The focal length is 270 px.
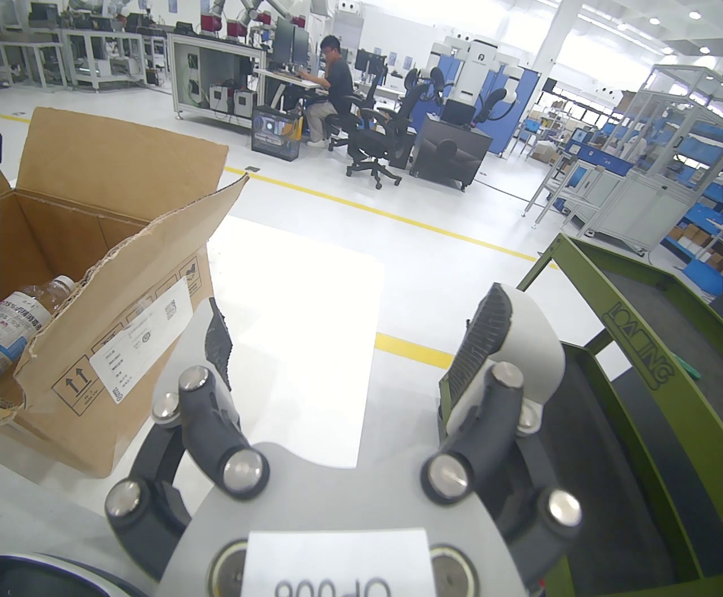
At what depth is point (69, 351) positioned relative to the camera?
194 mm

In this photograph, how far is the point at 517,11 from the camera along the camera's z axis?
166.94 inches

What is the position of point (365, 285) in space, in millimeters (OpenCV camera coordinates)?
(34, -10, 593)

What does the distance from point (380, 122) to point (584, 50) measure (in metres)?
5.004

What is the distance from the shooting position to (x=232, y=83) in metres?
3.129

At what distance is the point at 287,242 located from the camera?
0.648m

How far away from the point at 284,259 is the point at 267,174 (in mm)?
2194

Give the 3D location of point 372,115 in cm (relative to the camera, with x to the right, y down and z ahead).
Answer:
(22.8, -167.9, 255.6)

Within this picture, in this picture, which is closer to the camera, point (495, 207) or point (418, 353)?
point (418, 353)

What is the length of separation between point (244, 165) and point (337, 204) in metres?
0.991

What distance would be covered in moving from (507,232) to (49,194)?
3.080 meters

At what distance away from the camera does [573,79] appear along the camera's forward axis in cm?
453.8

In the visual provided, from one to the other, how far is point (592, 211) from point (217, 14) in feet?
15.558

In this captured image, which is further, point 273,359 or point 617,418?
point 617,418

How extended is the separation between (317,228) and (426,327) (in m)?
1.057

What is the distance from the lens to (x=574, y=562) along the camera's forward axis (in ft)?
1.366

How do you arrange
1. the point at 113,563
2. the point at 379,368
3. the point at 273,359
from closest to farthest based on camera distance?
the point at 113,563, the point at 273,359, the point at 379,368

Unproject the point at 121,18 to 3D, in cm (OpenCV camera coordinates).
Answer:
(-316.3, -380.2, 337.9)

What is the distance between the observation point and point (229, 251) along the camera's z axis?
58.5 cm

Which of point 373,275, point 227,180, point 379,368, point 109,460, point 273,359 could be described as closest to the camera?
point 109,460

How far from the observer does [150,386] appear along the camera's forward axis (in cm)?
31.6

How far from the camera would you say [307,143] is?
3316mm

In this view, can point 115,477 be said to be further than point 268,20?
No
